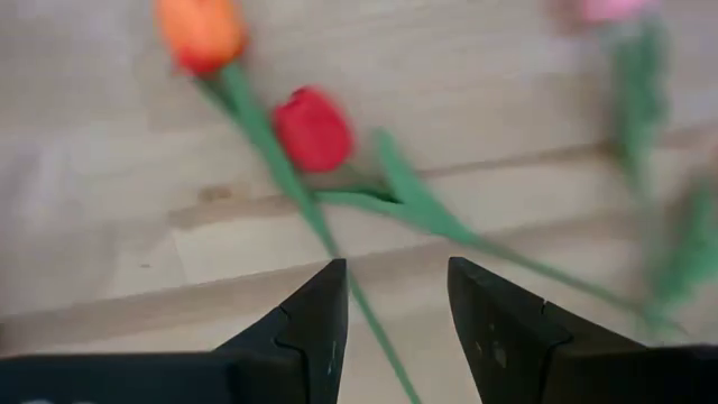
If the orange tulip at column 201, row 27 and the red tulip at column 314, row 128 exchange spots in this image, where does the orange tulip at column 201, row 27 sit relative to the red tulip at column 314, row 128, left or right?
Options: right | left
right
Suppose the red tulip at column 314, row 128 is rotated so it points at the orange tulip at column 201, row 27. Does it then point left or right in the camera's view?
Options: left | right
left
